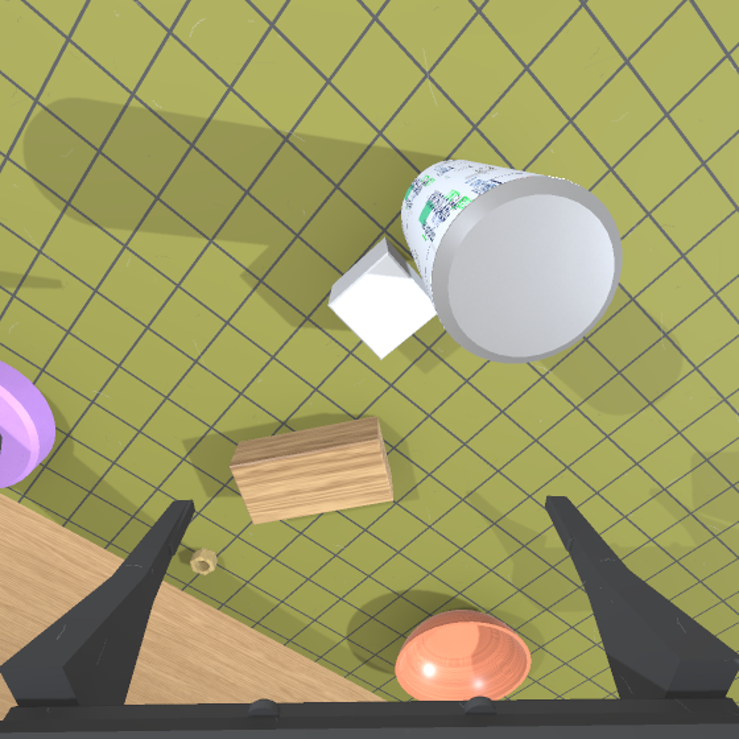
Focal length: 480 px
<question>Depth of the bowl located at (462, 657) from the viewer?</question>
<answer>about 40.1 cm</answer>
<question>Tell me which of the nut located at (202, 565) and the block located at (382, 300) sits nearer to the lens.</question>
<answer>the block</answer>
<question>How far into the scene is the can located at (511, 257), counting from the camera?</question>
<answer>about 12.8 cm</answer>
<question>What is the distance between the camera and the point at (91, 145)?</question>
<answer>about 23.6 cm</answer>
